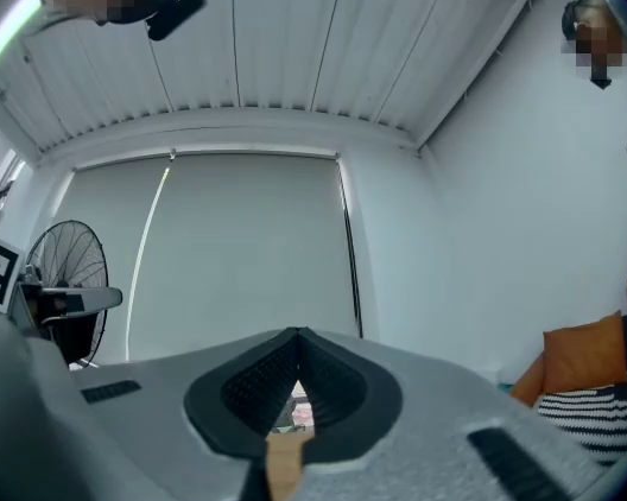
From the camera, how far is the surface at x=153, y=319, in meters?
0.972 meters

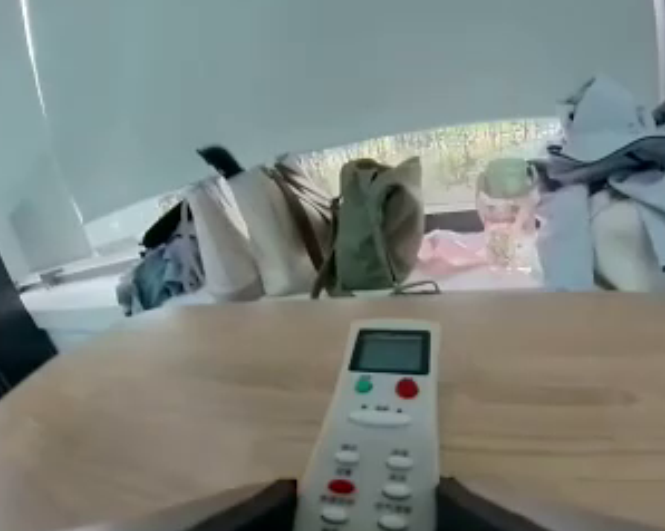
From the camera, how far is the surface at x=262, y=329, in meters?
0.398 meters

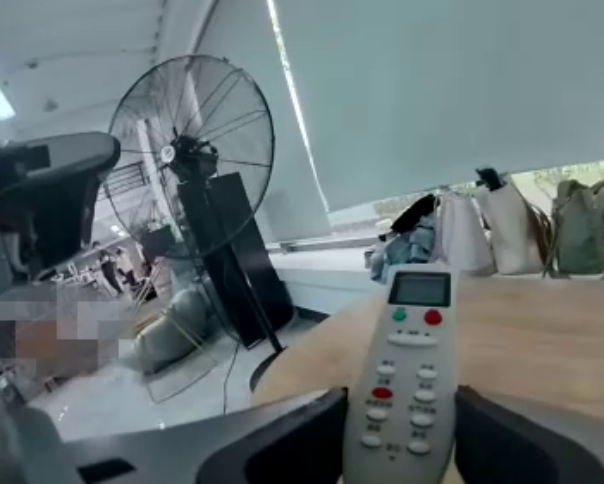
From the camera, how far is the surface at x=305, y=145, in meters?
1.407 meters

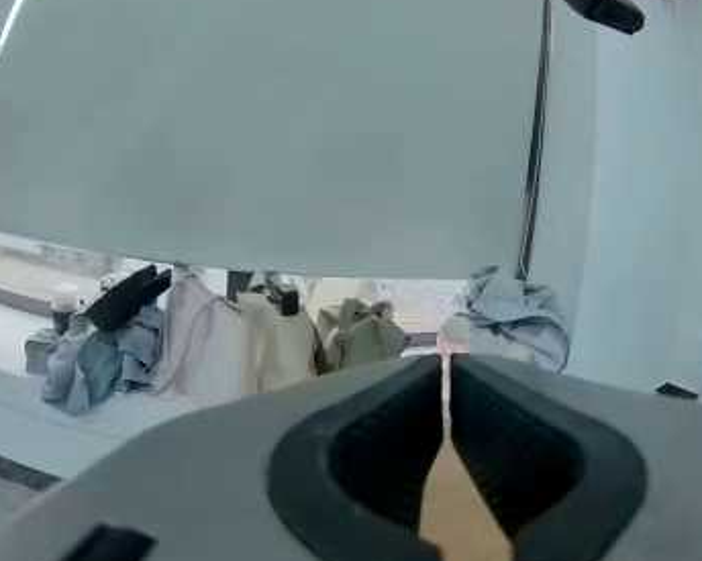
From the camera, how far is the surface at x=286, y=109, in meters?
0.718 meters

